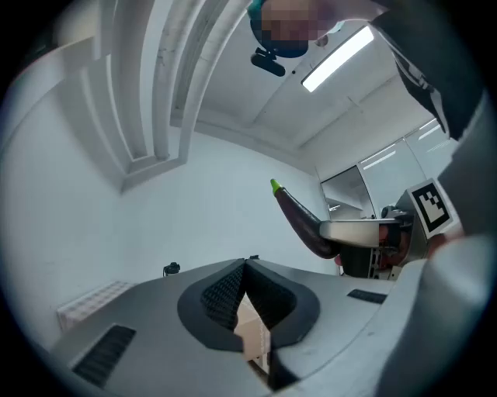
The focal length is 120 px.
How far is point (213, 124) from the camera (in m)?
1.752
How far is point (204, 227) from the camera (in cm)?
100.6
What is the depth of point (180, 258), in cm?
80.9
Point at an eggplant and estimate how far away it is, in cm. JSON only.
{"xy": [304, 222], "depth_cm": 16.8}
